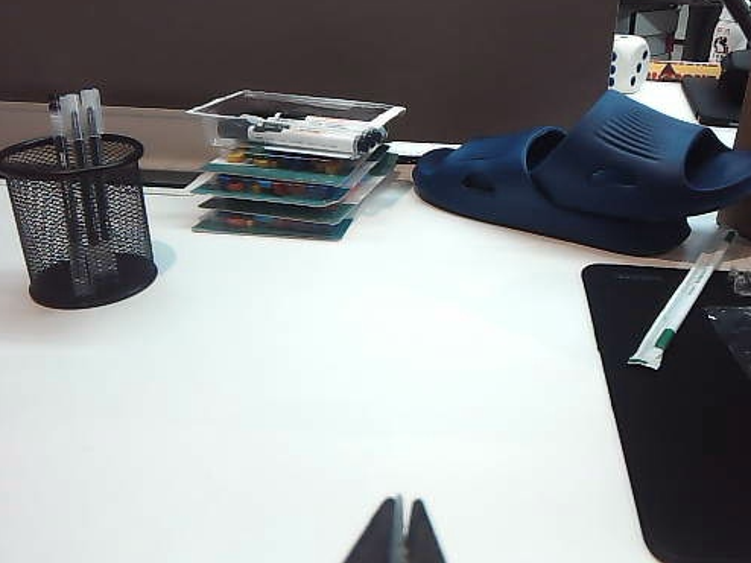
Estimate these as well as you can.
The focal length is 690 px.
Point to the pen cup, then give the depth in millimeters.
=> [79, 218], 459 mm
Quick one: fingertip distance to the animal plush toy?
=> I don't see any animal plush toy in this image.
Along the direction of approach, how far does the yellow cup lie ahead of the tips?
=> I can't tell, because I don't see any yellow cup.
